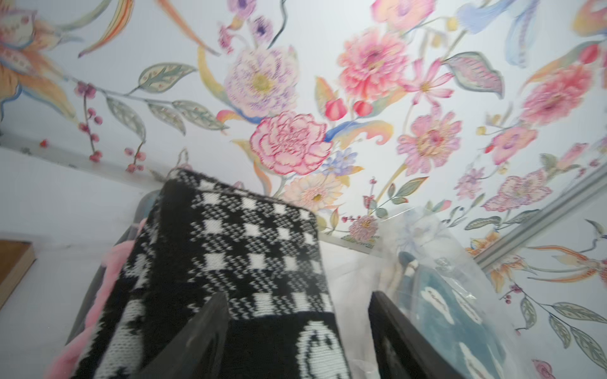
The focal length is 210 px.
### Verify: TCP axis passes within 4.3 cm of the black-and-white knit blanket at column 222, row 238. True or false?
false

### how much further does the gripper need to advance to be level with the black-and-white knit blanket at column 222, row 238
I need it in centimeters. Number only.
10.7

